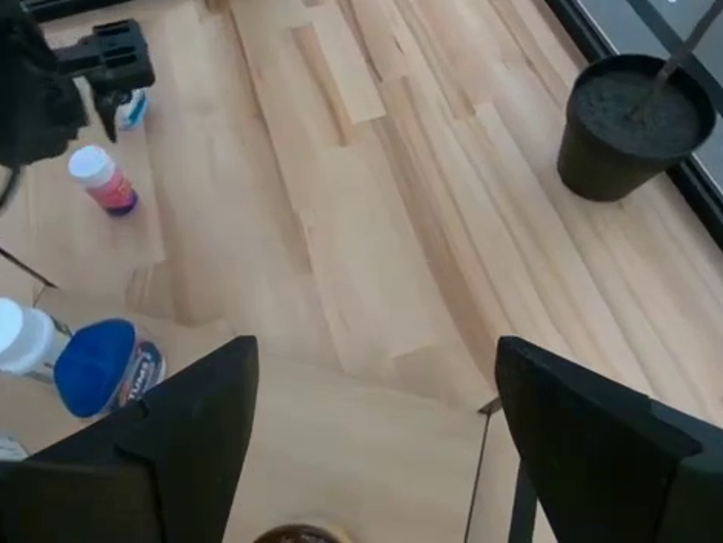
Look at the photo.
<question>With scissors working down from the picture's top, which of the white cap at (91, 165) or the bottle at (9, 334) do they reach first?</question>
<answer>The white cap.</answer>
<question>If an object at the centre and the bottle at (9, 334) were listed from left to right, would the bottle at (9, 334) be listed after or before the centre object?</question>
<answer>Before.</answer>
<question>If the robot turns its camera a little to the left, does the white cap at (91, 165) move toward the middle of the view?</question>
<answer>Yes.</answer>
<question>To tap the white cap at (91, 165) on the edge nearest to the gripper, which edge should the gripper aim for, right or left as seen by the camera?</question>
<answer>Right.</answer>
